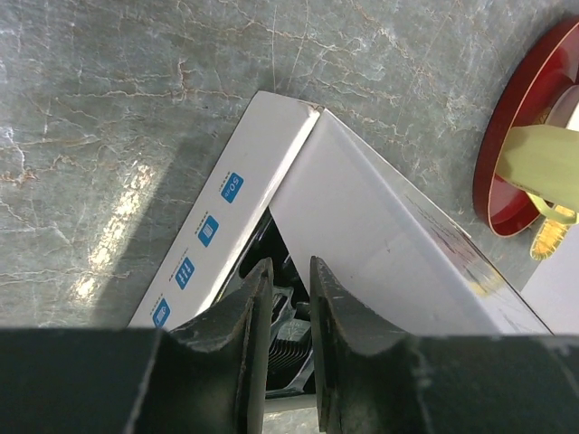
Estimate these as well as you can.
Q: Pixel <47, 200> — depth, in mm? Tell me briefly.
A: The estimated depth of pixel <47, 200> from the camera is 180 mm.
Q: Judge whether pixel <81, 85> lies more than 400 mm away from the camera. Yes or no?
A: no
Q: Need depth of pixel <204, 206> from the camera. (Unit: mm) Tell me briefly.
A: The camera sees pixel <204, 206> at a depth of 218 mm.
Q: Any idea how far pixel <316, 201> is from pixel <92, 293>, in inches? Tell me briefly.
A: The straight-line distance between pixel <316, 201> and pixel <92, 293> is 6.0 in.
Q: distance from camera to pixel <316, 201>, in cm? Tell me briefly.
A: From the lens, pixel <316, 201> is about 16.7 cm away.
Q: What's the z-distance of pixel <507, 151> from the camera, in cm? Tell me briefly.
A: The depth of pixel <507, 151> is 41.1 cm.
